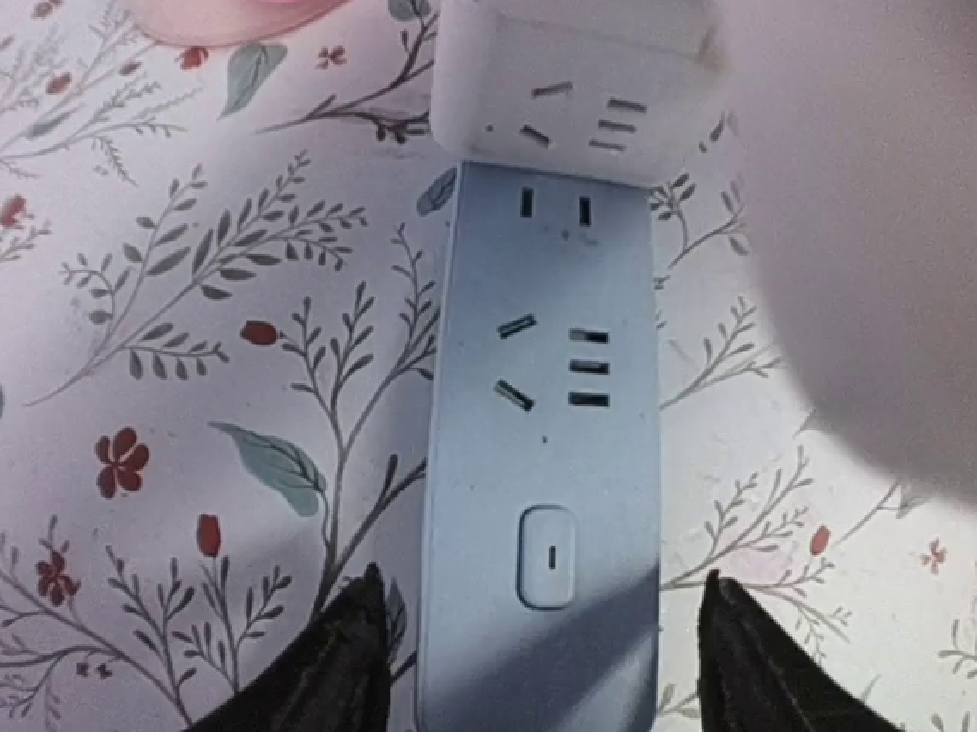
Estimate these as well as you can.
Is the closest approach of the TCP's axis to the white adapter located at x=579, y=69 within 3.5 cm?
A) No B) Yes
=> A)
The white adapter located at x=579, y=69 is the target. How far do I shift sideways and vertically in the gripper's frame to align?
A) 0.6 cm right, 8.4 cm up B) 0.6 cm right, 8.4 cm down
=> A)
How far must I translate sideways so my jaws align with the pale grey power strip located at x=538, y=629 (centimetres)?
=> 0.1 cm left.
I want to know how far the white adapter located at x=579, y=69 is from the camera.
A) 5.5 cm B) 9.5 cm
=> B)
